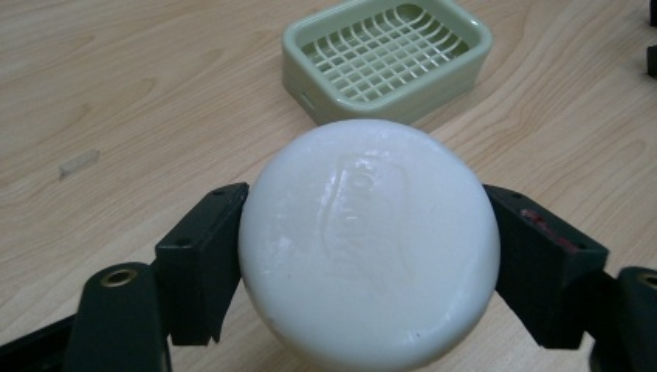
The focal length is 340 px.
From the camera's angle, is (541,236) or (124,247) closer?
(541,236)

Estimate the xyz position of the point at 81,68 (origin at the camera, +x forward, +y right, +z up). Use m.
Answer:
(0.222, -0.165, 0.078)

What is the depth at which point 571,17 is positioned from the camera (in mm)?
280

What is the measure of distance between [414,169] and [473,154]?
0.477ft

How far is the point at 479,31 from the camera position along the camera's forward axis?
0.703 feet

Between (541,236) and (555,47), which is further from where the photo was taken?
(555,47)

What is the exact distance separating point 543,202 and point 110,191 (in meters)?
0.24

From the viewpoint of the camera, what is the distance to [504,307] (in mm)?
164

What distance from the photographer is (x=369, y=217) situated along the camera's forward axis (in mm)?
75

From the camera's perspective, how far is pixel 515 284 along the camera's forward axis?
0.08 metres

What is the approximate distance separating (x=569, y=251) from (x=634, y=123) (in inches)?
9.25

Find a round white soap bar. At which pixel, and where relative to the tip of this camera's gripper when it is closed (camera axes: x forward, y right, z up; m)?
[369,239], offset (-0.040, -0.001, -0.004)

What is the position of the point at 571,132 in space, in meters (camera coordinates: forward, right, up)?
(0.219, 0.159, 0.035)

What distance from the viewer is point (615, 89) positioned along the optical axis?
0.24 meters

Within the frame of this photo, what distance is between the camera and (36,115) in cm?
20.2

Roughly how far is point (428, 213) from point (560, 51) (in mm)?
264

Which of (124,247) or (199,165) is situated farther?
(199,165)

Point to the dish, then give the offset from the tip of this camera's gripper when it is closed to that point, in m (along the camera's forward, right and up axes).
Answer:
(388, 58), offset (0.107, 0.029, 0.092)

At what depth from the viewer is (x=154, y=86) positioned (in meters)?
0.22
